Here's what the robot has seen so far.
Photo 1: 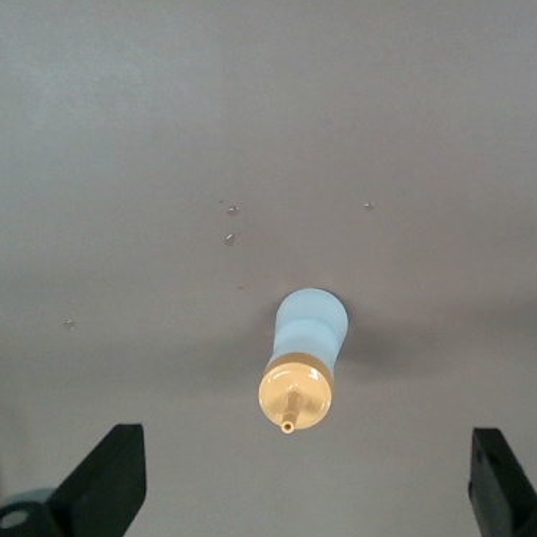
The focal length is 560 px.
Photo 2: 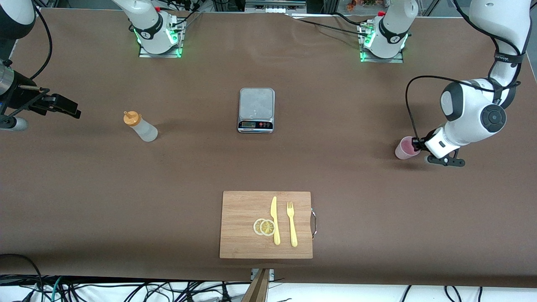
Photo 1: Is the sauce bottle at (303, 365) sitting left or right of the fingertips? left
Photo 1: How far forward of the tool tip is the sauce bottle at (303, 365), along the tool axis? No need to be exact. 23 centimeters
